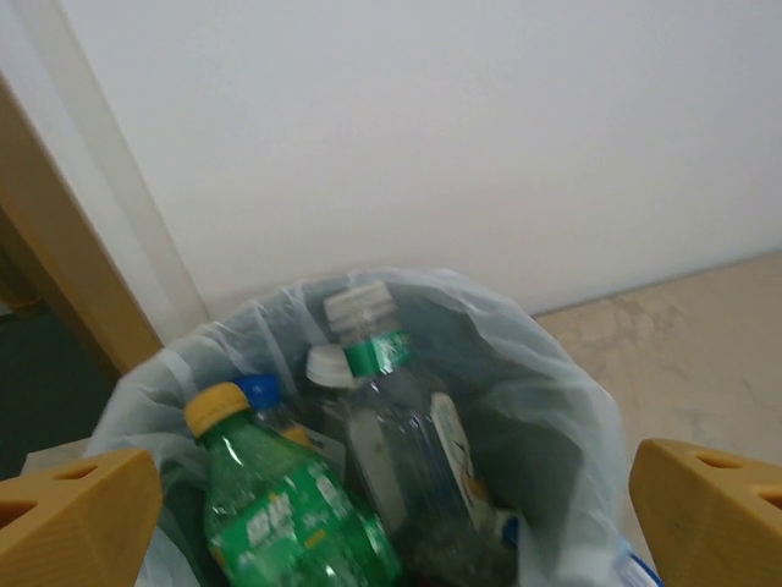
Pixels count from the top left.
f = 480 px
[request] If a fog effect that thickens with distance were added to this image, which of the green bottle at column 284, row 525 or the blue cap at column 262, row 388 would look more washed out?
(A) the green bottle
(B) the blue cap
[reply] B
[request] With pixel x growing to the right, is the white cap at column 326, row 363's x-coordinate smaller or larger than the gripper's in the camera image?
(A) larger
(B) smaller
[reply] B
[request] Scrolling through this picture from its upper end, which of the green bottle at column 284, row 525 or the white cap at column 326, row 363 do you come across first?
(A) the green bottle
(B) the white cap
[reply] B
